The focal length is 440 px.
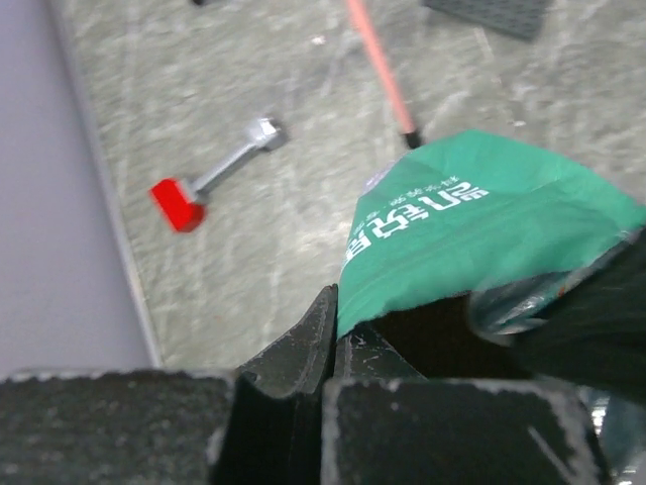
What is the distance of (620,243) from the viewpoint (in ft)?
0.29

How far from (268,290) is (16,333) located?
260 mm

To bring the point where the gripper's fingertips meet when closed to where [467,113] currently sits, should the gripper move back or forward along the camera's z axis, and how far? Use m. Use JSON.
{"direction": "forward", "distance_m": 0.333}

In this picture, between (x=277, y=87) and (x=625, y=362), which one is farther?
(x=277, y=87)

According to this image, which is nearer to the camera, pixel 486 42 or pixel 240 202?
pixel 486 42

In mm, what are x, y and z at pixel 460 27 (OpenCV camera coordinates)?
(158, -245, 485)

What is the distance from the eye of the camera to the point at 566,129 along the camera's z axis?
45.3 cm

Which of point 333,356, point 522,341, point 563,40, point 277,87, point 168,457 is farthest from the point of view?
point 277,87

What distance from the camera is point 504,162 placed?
0.14 metres

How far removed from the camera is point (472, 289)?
109 millimetres

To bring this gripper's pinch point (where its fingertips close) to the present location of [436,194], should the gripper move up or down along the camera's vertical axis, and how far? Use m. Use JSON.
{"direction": "up", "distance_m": 0.034}

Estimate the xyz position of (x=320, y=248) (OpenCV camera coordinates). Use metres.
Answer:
(-0.002, 0.007, 0.530)

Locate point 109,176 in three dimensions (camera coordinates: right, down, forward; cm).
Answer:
(-28.7, -8.9, 61.5)

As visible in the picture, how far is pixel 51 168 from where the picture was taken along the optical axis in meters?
0.58

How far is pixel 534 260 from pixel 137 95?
0.61m

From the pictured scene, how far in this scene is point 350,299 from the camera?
11.4cm

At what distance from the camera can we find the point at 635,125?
43.4 cm

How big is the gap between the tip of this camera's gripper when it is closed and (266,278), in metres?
0.41

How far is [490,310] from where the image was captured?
0.376 ft

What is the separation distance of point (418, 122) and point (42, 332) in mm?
476

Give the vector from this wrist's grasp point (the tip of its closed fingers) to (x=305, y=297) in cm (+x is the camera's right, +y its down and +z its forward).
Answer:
(-2.8, 4.9, 38.6)

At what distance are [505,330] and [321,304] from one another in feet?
0.17

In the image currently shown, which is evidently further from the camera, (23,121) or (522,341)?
(23,121)

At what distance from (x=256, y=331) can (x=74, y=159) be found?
1.120 feet

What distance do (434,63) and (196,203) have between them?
1.077 ft

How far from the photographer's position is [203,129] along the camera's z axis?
573mm

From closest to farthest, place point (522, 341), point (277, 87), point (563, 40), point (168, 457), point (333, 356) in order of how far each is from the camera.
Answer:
point (168, 457) → point (333, 356) → point (522, 341) → point (563, 40) → point (277, 87)
